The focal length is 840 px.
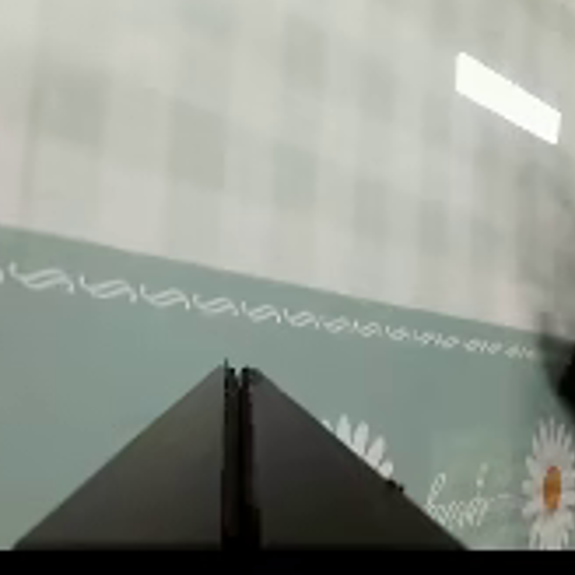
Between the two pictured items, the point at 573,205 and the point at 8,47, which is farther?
the point at 573,205

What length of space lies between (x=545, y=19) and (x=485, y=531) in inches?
17.06

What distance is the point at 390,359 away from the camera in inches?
21.00

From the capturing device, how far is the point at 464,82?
620mm

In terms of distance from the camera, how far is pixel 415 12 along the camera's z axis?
0.569m

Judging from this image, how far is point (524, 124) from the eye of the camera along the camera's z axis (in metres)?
0.696

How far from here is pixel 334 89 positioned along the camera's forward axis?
497 millimetres

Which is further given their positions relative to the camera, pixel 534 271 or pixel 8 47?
pixel 534 271

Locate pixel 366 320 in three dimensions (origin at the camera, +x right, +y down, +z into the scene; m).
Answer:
(0.048, 0.020, 0.515)

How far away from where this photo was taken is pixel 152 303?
38.6cm

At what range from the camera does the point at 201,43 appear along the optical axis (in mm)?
413

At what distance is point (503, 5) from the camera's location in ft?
2.207

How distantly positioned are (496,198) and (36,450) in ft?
1.416

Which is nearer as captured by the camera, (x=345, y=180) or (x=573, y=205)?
(x=345, y=180)

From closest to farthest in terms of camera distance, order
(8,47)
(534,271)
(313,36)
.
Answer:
1. (8,47)
2. (313,36)
3. (534,271)

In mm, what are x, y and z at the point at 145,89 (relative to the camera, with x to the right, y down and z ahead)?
(-66, -92, 385)

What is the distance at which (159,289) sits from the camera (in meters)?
0.389

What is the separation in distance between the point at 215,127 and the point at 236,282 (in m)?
0.079

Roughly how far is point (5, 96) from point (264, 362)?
191 millimetres

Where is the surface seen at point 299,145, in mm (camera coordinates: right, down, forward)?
(7, -80, 471)

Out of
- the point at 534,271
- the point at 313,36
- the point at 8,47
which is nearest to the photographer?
the point at 8,47

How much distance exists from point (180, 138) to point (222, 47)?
0.194ft

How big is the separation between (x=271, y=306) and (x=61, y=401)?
0.138 meters
